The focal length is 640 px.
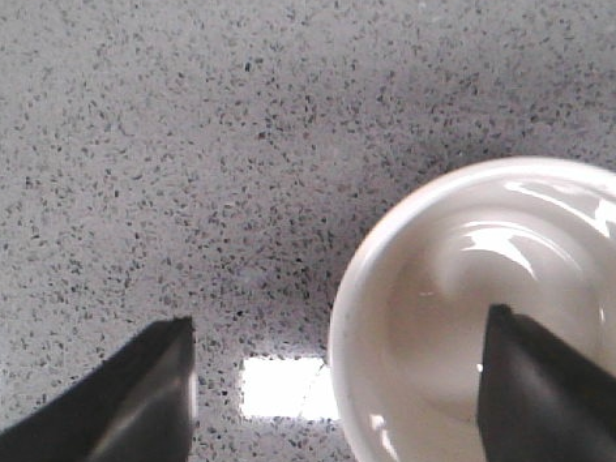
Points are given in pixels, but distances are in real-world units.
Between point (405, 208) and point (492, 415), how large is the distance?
6.0 cm

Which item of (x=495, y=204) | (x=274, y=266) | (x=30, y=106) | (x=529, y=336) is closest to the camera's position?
(x=529, y=336)

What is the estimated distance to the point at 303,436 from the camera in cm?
24.3

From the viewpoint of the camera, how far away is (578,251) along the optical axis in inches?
8.87

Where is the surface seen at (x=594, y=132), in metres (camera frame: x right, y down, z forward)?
(0.105, -0.036, 0.230)

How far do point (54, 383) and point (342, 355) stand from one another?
0.155 m

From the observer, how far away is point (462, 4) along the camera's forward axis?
241 millimetres

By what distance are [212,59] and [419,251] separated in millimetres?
113

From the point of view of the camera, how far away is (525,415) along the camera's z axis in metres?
0.098

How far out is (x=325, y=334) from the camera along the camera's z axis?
0.244 meters

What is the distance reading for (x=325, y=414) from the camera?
242 millimetres

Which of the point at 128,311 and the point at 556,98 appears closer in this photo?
the point at 556,98

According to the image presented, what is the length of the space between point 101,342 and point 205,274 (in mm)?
50

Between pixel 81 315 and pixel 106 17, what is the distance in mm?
122

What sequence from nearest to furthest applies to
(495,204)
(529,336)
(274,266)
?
(529,336), (495,204), (274,266)

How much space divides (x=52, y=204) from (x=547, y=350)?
22.1 cm

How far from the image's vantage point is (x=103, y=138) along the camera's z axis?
264 millimetres

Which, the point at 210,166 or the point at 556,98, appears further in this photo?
the point at 210,166

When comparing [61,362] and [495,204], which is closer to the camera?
[495,204]

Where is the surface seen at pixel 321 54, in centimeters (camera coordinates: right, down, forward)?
(0.5, -7.0, 25.0)

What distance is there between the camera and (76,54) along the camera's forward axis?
26.8 cm

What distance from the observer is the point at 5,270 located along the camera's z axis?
26.8 centimetres

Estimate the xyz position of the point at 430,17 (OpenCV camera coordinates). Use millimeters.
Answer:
(47, -82, 243)
